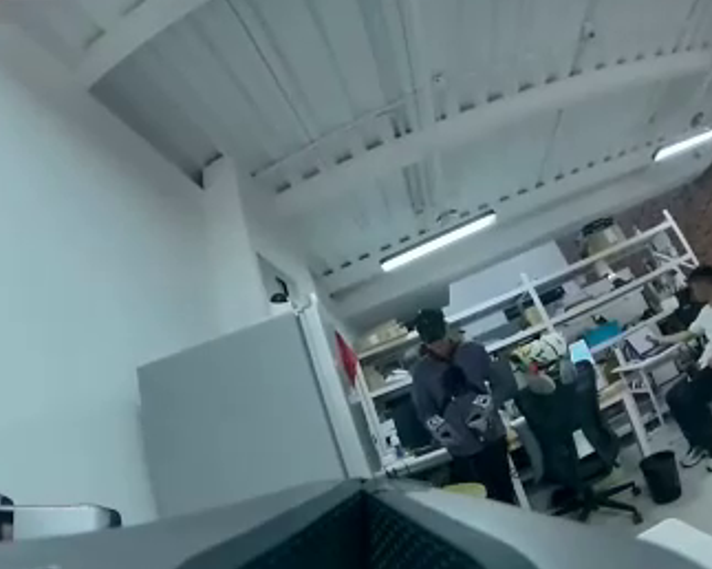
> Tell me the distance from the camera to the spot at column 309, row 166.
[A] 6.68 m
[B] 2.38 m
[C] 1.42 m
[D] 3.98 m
[B]
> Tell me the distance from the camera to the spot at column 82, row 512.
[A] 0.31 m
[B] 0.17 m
[B]
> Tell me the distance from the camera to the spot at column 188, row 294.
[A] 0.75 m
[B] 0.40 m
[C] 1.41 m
[C]
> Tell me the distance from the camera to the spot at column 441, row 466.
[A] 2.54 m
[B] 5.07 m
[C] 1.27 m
[A]
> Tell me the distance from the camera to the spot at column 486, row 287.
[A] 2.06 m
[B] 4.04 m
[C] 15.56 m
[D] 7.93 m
[B]
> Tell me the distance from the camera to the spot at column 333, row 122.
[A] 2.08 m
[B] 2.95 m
[A]
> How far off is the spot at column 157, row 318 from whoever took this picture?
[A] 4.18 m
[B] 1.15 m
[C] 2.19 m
[B]
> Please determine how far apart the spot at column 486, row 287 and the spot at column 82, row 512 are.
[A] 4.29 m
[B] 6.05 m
[A]
